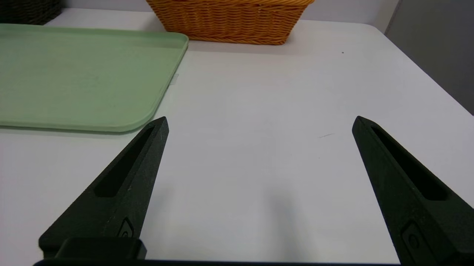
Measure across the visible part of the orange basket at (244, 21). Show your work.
Actual size ≈ 23.5 cm
Edge pixels: (161, 22), (296, 22)
Size in pixels = 296 − 161 = 135 px
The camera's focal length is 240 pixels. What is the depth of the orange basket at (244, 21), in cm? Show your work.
Distance = focal length × actual size ÷ size in pixels = 240 × 23.5 ÷ 135 = 41.8 cm
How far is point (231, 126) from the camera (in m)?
0.27
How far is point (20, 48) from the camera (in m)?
0.39
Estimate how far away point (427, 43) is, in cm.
61.1
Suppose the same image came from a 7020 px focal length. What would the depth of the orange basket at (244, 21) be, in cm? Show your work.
Distance = focal length × actual size ÷ size in pixels = 7020 × 23.5 ÷ 135 = 1222.0 cm
